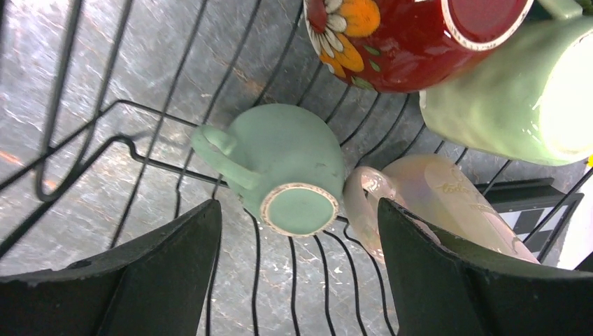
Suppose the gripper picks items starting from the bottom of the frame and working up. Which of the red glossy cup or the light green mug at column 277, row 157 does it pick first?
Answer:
the light green mug
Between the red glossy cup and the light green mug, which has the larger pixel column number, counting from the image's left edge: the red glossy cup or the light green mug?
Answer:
the red glossy cup
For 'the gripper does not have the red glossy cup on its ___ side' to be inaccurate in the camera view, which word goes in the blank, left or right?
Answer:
right
